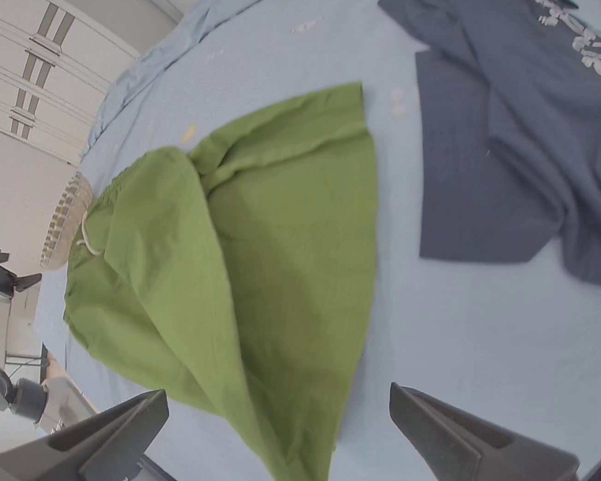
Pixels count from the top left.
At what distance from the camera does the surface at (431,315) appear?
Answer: ~11.8 centimeters.
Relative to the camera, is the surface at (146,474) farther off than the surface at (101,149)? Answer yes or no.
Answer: No.
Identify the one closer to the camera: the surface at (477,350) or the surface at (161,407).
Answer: The surface at (161,407).
